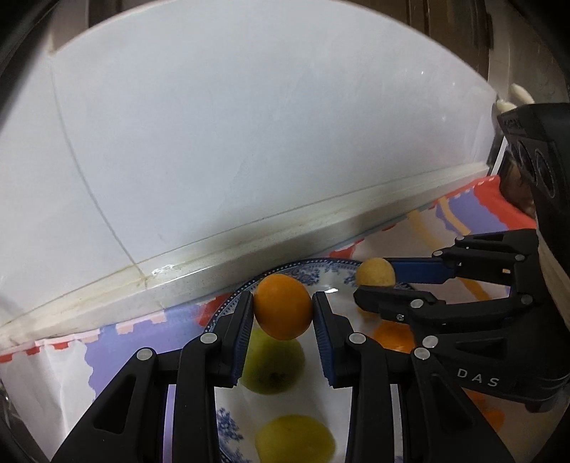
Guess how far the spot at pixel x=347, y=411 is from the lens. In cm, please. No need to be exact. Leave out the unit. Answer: 12
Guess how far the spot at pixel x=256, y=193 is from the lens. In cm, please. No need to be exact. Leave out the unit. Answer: 17
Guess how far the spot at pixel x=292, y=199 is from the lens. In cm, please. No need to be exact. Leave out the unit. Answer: 19
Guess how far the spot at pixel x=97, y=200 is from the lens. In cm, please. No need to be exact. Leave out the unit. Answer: 11
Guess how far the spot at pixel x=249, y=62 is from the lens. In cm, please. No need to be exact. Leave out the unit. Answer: 10
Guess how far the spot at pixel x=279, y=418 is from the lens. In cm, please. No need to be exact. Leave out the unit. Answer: 10
